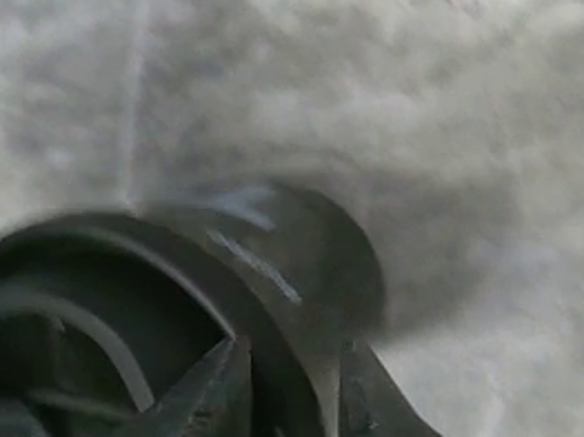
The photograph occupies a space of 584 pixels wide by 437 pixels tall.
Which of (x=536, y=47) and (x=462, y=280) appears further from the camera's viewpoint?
(x=462, y=280)

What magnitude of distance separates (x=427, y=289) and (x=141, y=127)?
97 millimetres

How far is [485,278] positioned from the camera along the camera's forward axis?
0.773 feet

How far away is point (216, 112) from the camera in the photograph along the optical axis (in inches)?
9.95

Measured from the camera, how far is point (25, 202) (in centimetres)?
28.8

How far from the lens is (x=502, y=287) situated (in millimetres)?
234

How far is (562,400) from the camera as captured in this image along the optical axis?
237mm

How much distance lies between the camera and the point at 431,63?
8.87 inches

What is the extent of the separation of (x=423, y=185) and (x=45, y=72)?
0.122m

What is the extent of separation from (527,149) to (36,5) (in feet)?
0.493

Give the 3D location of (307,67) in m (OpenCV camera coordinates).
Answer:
(0.004, -0.041, 0.239)

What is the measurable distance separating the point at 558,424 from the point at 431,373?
0.038 meters

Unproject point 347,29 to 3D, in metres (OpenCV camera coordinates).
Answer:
(0.015, -0.049, 0.231)

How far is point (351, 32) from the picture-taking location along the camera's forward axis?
0.231 meters

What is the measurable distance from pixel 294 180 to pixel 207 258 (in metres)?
0.094

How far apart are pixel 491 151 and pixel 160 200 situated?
0.101 metres

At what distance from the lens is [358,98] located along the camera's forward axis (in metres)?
0.235

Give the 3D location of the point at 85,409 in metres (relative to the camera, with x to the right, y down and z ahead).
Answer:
(-0.038, 0.036, 0.163)

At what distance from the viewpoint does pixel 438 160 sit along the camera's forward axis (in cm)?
23.2
